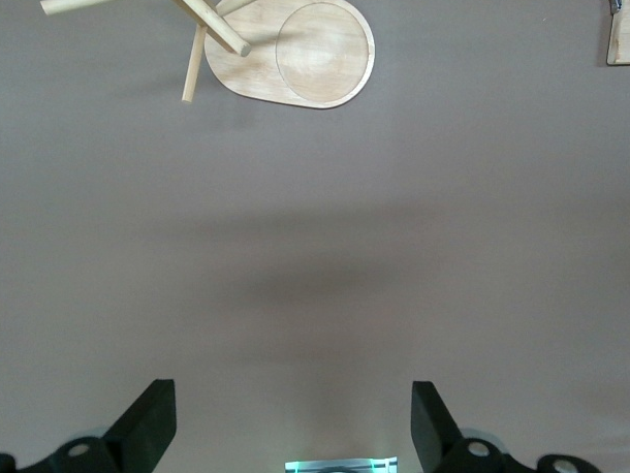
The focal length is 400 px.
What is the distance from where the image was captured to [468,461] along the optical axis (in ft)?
0.323

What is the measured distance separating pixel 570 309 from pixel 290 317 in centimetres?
43.7

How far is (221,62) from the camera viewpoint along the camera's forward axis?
51.3 cm

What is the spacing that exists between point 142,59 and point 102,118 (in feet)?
0.309

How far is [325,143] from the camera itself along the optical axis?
21.43 inches

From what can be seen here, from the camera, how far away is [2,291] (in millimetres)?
595

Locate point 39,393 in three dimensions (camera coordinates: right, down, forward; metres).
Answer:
(-0.442, 0.253, 0.642)

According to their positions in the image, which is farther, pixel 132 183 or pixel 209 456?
pixel 209 456

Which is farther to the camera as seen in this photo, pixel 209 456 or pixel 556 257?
pixel 209 456

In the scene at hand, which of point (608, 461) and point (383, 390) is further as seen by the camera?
point (608, 461)

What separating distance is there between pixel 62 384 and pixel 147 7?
0.575m

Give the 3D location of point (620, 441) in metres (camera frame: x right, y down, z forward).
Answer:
(0.530, 0.356, 0.684)

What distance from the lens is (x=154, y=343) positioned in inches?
24.47

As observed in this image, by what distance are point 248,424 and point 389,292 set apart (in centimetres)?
32.6

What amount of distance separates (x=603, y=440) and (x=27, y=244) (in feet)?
3.224

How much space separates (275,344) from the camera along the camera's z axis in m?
0.624

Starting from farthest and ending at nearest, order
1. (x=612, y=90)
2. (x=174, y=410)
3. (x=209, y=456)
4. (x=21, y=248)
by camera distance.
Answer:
(x=209, y=456) > (x=21, y=248) > (x=612, y=90) > (x=174, y=410)

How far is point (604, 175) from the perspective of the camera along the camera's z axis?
56.0 centimetres

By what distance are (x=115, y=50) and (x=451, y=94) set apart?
0.441m

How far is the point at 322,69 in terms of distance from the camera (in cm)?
51.4

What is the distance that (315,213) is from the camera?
57.0 cm

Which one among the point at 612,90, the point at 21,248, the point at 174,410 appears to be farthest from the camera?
the point at 21,248

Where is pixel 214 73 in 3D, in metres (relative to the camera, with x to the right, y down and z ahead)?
(-0.130, -0.210, 0.517)
